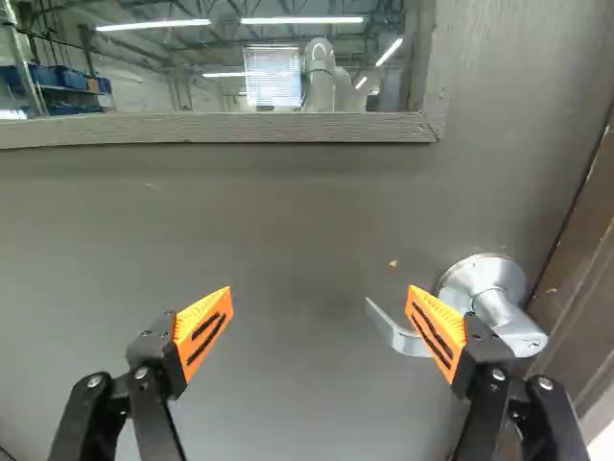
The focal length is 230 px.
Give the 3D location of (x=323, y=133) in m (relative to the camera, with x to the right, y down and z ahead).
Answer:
(0.006, -0.081, 0.176)

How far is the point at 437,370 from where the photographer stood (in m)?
0.290

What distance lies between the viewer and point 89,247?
0.230m

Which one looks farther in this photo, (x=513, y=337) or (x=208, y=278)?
(x=208, y=278)

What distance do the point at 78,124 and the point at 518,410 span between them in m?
0.346

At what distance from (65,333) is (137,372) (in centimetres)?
30.4

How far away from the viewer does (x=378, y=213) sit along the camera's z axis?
0.213 m

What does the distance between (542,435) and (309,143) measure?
0.212 metres

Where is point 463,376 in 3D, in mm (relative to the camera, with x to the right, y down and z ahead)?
(74, 68, 111)

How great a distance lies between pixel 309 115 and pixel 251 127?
0.045m

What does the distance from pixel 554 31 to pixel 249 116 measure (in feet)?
0.778

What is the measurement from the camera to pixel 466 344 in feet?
0.367

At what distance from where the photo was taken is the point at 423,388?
30.5 centimetres

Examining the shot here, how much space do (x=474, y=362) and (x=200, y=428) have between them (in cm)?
43.6

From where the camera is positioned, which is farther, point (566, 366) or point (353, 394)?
point (353, 394)

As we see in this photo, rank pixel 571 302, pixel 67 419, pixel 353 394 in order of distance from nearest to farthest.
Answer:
1. pixel 67 419
2. pixel 571 302
3. pixel 353 394

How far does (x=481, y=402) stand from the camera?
9.1 cm

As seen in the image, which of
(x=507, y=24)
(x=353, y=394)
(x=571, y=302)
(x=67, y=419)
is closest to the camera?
(x=67, y=419)

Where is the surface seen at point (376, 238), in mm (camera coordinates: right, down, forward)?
(60, -1, 223)

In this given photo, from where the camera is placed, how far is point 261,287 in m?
0.246

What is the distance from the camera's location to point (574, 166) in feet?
0.630

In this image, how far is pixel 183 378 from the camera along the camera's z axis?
12.1 centimetres

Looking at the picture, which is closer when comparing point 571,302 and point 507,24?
point 507,24
